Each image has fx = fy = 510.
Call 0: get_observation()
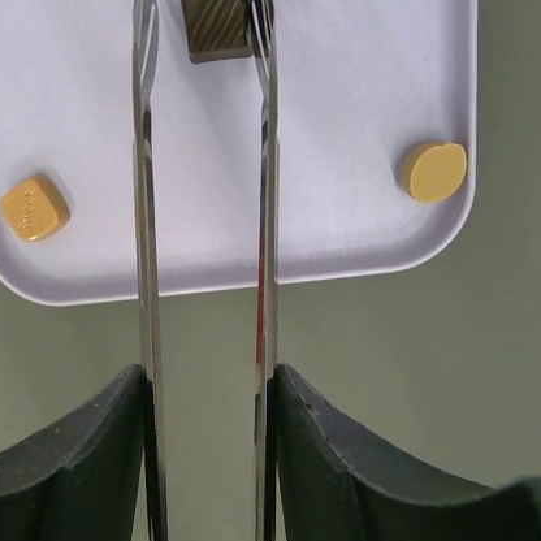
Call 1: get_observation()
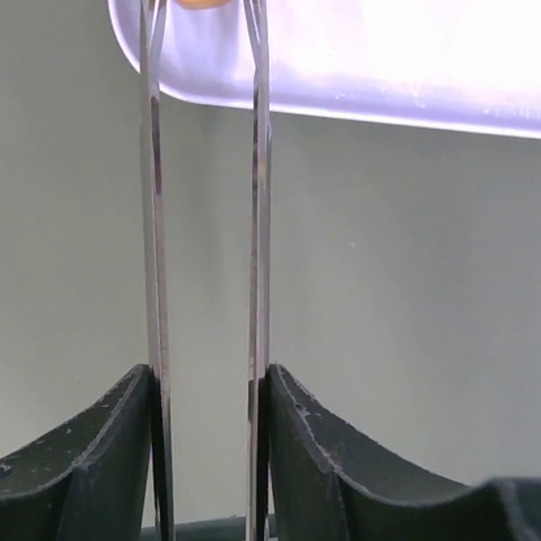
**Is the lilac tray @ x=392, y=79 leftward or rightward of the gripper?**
Right, judging by the image.

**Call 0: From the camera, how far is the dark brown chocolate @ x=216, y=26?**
Depth: 192 millimeters.

